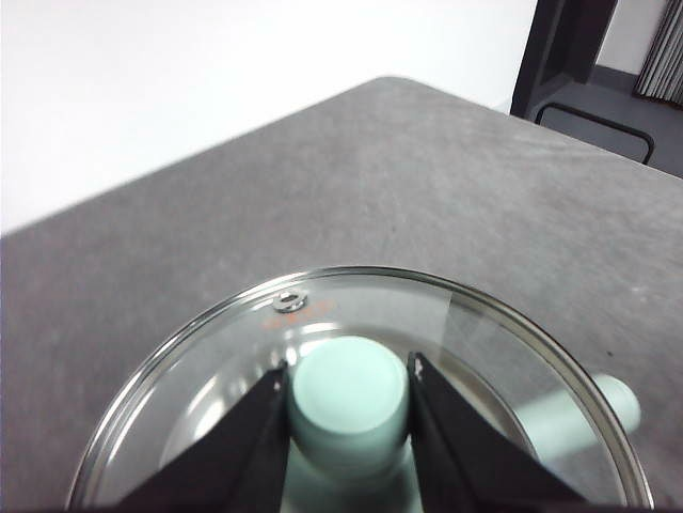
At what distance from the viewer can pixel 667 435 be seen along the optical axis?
1.231 feet

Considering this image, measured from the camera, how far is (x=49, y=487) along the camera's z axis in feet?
1.05

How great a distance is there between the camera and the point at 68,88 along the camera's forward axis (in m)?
0.49

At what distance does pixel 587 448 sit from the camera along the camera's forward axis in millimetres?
156

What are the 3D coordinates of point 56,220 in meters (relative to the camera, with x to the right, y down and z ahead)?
(-0.318, -0.039, 0.528)

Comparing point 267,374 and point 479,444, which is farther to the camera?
point 267,374

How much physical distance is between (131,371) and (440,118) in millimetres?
578

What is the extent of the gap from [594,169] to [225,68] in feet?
1.68

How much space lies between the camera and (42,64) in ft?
1.50

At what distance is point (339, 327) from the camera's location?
183 mm

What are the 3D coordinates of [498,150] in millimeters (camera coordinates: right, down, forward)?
(214, -153, 696)

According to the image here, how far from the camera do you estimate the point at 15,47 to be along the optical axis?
0.43m

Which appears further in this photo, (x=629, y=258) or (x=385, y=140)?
(x=385, y=140)

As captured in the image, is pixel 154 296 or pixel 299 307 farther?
pixel 154 296

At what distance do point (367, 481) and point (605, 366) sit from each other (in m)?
0.38

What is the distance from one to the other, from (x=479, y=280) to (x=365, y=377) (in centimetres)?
40.2

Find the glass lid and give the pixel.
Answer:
(533,354)

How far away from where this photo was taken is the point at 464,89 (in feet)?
3.78
